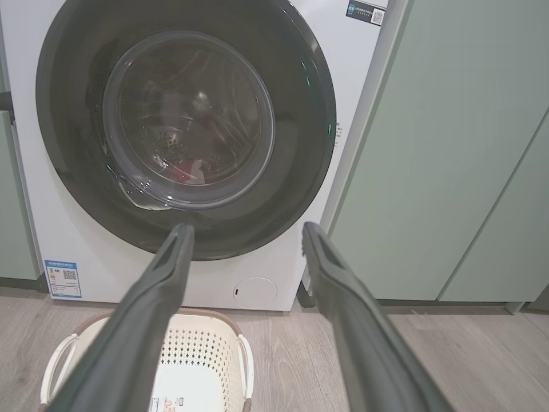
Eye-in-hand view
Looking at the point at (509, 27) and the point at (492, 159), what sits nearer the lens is the point at (509, 27).
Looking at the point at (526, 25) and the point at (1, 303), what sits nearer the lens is the point at (526, 25).
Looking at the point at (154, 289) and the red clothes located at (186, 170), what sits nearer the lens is the point at (154, 289).
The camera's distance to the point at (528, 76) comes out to 22.7 inches.
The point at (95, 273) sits 24.9 inches from the camera.
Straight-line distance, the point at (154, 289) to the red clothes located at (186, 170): 20.4 inches.
